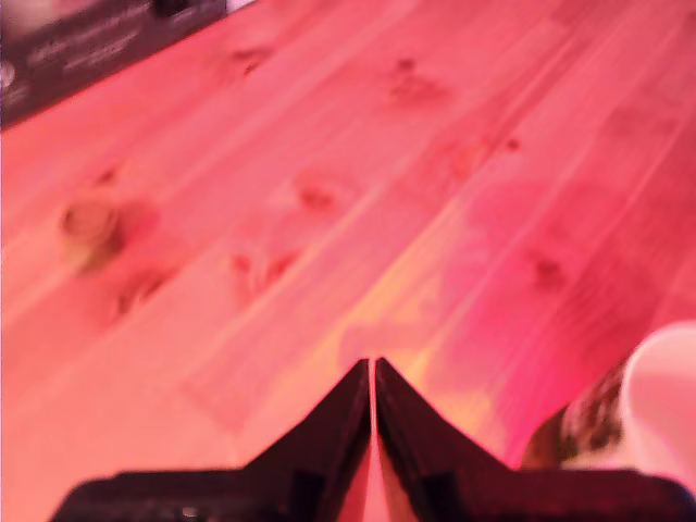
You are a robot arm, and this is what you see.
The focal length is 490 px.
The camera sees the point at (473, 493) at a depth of 2.1 in.
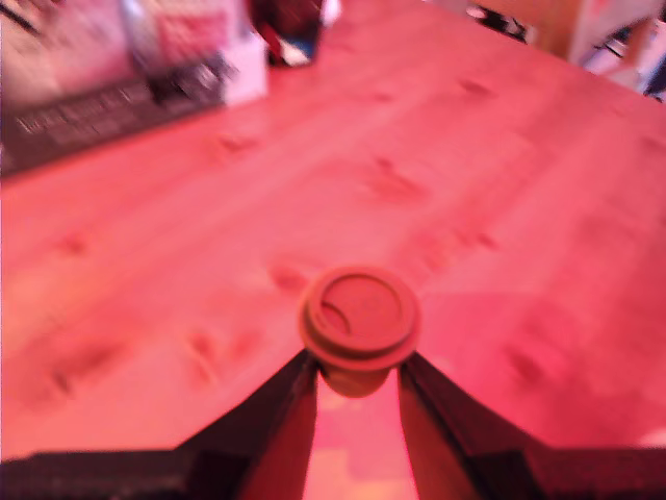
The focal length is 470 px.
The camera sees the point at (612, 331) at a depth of 12.0 in.
